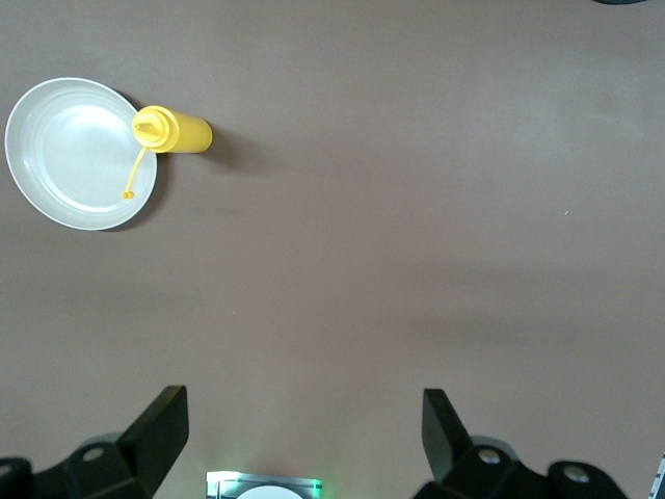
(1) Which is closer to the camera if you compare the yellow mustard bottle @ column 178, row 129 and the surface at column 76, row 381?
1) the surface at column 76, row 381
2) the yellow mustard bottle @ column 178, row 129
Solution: 2
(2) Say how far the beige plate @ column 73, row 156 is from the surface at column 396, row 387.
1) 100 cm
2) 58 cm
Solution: 2
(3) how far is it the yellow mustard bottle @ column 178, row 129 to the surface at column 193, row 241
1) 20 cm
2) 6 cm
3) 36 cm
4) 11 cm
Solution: 1
